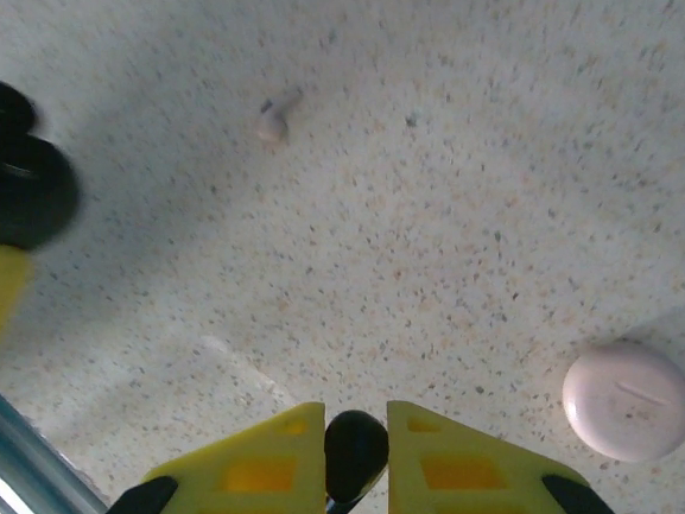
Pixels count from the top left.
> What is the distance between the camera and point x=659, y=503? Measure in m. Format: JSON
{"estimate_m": 0.202}
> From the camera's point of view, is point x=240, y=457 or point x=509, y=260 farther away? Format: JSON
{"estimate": "point x=509, y=260"}
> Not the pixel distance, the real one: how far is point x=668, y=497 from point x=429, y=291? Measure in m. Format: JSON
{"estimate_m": 0.137}
